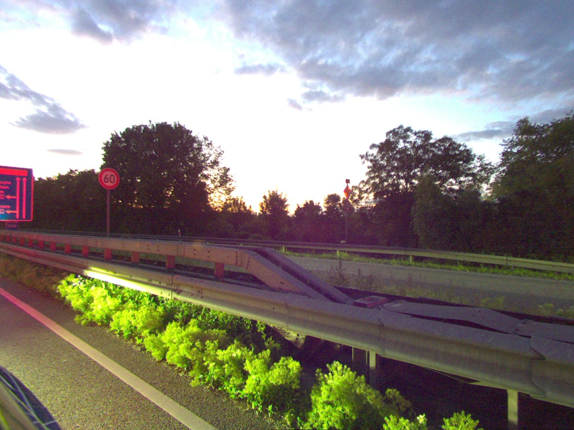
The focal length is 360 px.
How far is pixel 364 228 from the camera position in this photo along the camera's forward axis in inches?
1433

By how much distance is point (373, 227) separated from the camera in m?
37.4

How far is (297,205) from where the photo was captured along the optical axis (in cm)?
7818

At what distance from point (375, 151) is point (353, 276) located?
25693 mm

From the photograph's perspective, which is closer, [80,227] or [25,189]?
[25,189]

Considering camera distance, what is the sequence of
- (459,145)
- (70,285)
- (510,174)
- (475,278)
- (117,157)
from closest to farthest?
(70,285)
(475,278)
(510,174)
(459,145)
(117,157)

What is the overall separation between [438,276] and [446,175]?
826 inches

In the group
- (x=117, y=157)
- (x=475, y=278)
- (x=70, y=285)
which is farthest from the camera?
(x=117, y=157)

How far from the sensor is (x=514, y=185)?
732 inches

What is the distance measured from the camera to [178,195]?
3378cm

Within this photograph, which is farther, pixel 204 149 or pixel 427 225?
pixel 204 149

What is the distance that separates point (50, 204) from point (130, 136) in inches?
1289

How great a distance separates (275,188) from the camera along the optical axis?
4301 centimetres

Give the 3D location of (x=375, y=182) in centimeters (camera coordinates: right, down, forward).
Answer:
(854, -302, 3416)

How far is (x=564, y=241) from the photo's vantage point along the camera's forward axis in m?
14.1

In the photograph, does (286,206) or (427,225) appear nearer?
(427,225)

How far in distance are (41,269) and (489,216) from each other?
17790 millimetres

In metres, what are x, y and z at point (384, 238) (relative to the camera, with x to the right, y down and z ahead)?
(8.90, 2.09, 32.28)

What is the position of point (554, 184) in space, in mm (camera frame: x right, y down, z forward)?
(10959, -1204, 14109)

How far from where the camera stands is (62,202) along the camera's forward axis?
54.2 meters

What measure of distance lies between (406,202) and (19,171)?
93.3ft

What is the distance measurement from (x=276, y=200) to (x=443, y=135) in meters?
18.4

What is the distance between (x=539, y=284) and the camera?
9.91 meters
